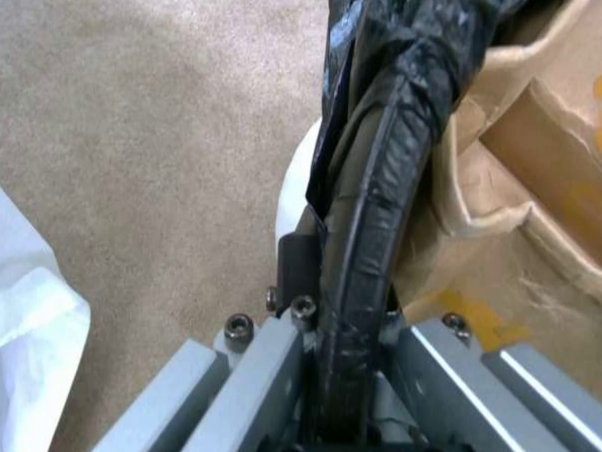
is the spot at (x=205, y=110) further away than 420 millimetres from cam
Yep.

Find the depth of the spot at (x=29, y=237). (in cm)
Around 22.2 centimetres.

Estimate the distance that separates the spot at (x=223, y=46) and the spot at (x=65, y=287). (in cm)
Around 55.0 centimetres.

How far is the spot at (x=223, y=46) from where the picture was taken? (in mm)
Around 692 millimetres.

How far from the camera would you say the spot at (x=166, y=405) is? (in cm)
Around 6.9 centimetres.

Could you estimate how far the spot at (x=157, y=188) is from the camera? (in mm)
Around 513 millimetres.

